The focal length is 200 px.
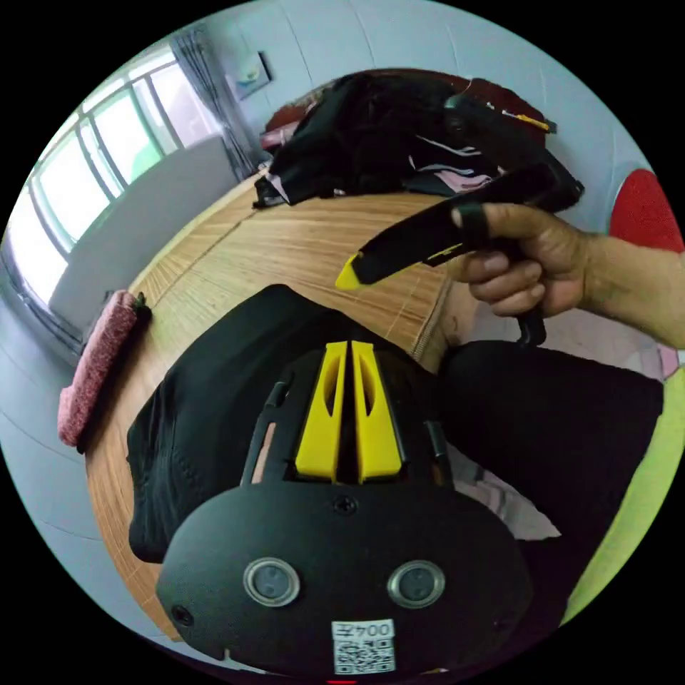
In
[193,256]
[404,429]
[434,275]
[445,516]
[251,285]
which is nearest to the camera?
[445,516]

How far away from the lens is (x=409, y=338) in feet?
0.88

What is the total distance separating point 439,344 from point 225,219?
1.10 m

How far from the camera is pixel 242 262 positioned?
0.49m

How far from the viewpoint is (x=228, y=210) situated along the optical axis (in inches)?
34.38

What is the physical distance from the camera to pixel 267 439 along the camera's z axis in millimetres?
68

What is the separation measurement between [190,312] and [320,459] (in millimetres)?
571

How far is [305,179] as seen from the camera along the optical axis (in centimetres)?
59.4

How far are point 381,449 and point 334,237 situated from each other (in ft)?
1.60

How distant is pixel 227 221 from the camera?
0.75m

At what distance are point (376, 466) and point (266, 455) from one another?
0.127ft

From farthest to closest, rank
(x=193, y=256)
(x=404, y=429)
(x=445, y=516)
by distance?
(x=193, y=256) > (x=404, y=429) > (x=445, y=516)

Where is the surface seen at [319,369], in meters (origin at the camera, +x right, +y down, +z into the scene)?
(-0.013, 0.010, 0.100)

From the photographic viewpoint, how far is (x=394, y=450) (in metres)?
0.07

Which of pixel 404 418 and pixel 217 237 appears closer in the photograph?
pixel 404 418

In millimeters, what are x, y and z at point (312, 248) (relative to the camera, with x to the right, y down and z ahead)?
(-75, -236, 436)

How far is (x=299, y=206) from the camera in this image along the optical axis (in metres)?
0.61

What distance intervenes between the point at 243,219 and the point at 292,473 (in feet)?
3.15

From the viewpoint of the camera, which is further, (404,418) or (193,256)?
(193,256)

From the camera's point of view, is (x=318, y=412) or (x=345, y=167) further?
(x=345, y=167)

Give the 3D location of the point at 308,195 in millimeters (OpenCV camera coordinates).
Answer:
(-137, -579, 625)

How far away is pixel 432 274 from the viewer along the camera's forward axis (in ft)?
1.03
